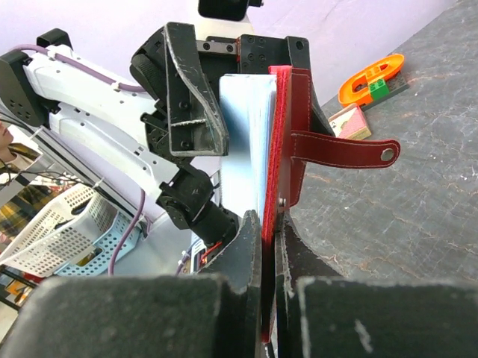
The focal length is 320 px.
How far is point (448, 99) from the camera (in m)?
0.488
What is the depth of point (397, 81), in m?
0.608
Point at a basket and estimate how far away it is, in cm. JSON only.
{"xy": [52, 244], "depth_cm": 76.6}
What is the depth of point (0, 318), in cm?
371.6
